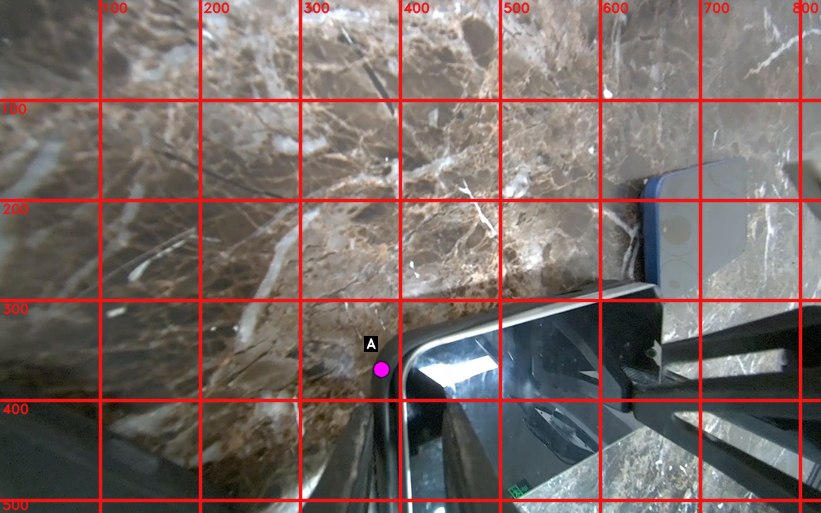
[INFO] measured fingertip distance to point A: 1.9 cm
